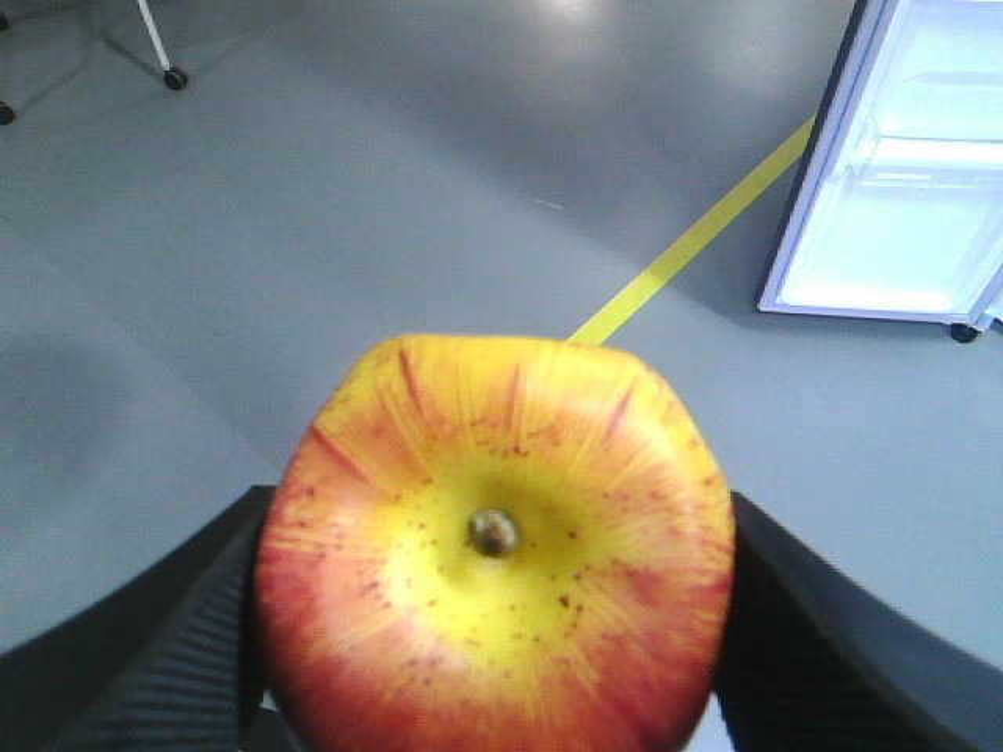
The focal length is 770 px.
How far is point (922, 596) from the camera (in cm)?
115.2
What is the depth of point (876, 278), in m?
1.34
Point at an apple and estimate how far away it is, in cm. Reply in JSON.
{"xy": [492, 571], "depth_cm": 10.3}
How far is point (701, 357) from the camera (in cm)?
144.5
